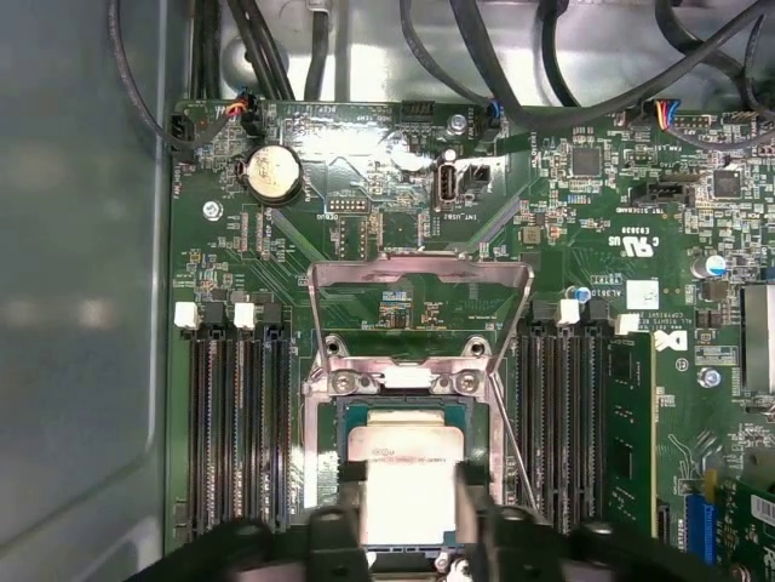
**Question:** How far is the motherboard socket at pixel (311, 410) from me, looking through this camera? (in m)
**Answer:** 0.183 meters

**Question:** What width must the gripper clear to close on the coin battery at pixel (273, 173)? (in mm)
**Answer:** 25 millimeters

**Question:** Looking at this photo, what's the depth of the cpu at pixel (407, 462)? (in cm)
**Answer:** 17.7 centimeters

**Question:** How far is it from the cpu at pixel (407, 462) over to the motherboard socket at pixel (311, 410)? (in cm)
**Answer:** 4.1 centimeters

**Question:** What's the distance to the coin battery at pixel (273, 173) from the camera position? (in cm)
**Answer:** 18.2 centimeters

